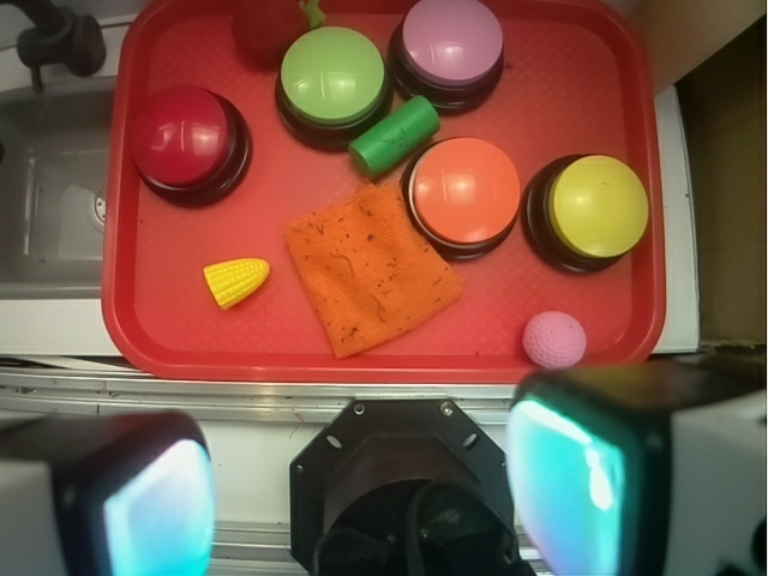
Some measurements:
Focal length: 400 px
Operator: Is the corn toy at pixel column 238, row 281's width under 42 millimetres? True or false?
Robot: true
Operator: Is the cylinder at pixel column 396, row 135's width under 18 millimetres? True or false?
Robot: false
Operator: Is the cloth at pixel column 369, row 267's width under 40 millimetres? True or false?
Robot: false
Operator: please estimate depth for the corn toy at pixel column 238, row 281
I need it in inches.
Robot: 10.3
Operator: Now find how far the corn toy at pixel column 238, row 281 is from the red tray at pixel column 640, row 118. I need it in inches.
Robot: 12.9
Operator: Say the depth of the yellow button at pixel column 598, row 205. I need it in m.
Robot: 0.260
